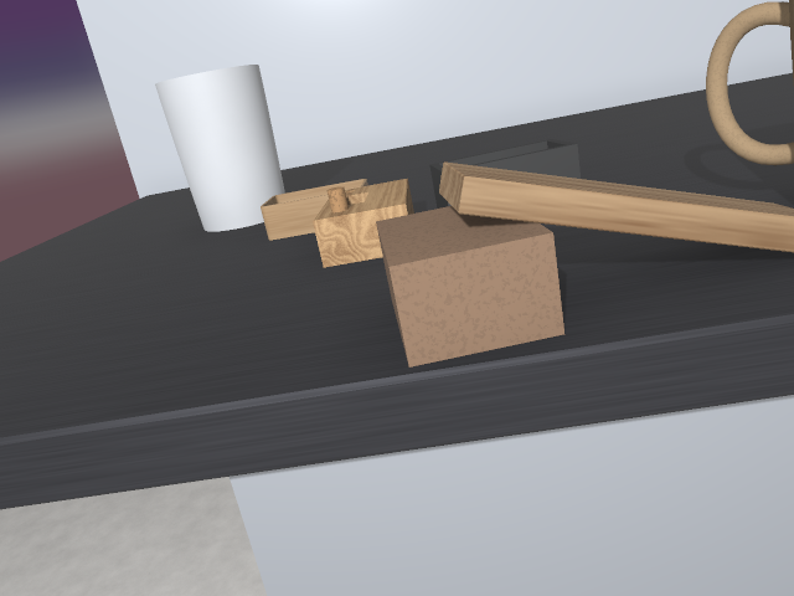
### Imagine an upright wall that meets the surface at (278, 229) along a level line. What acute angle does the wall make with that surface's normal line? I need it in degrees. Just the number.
90

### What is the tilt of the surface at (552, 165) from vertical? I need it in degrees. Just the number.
0

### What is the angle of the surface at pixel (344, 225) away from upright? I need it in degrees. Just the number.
0

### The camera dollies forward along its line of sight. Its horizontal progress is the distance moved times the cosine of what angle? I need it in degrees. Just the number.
19

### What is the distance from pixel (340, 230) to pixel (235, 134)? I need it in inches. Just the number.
8.4

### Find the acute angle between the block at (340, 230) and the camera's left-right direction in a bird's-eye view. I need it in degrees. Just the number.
88

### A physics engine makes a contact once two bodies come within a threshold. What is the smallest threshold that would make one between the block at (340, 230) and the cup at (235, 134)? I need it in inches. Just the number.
4.7

